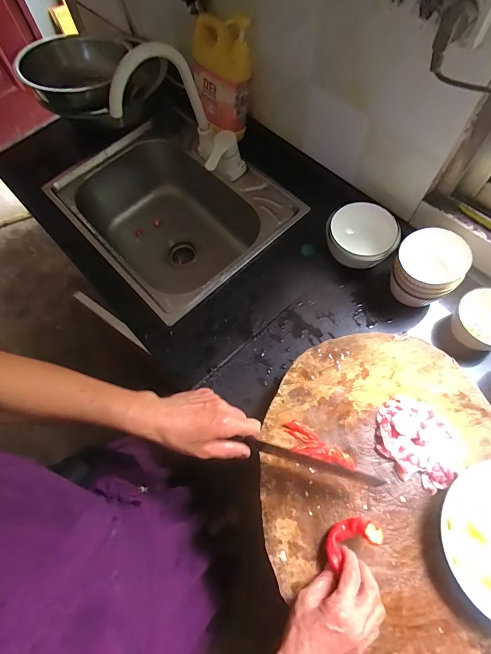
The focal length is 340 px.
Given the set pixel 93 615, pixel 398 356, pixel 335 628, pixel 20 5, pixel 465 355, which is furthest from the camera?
pixel 20 5

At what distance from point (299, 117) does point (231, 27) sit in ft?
0.837

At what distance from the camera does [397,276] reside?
23.71 inches

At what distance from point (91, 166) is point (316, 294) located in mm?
634

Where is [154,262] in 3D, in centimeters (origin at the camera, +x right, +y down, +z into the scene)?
(-25.8, -18.3, 96.8)

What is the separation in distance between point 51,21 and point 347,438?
221.1cm

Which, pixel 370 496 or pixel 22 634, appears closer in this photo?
pixel 22 634

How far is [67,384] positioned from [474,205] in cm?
70.2

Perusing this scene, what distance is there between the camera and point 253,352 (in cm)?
64.2

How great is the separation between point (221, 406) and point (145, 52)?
58.3 centimetres

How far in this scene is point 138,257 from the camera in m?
0.967

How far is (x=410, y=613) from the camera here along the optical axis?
0.419m

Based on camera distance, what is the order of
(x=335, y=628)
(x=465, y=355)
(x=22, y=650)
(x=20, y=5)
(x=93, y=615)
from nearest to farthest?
(x=22, y=650), (x=93, y=615), (x=335, y=628), (x=465, y=355), (x=20, y=5)

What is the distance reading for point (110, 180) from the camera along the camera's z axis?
102.2 centimetres

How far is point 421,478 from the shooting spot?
1.538 feet

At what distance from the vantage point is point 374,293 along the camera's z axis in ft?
2.192

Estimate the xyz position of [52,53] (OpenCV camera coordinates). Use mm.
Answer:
(-462, -655, 813)

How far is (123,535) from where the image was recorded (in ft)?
1.129

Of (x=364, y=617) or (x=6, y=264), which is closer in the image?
(x=364, y=617)

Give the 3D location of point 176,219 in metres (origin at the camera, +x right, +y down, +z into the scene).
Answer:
(-0.189, -0.298, 0.938)

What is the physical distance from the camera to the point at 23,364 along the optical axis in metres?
0.371

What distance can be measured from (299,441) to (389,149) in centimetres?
55.8

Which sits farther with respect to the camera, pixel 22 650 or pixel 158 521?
pixel 158 521
